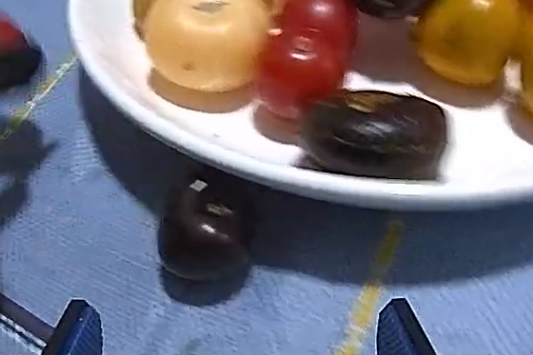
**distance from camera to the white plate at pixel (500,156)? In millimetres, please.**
175 mm

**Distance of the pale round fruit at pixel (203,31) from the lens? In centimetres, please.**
18.8 cm

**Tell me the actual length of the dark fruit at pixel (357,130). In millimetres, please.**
39 mm

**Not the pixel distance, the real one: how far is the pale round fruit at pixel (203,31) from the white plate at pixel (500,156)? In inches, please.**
4.1 in

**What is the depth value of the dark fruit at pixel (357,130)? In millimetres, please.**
144 mm

